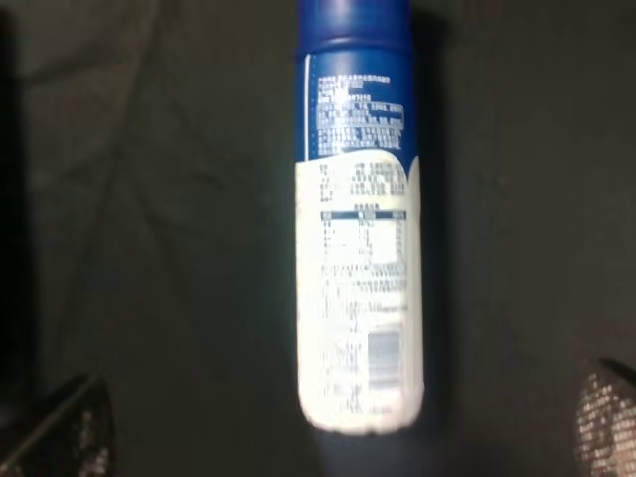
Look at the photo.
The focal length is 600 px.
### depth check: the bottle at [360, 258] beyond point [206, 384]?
No

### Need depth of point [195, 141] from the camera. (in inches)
11 inches

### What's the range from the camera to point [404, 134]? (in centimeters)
22 centimeters

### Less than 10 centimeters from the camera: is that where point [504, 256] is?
No

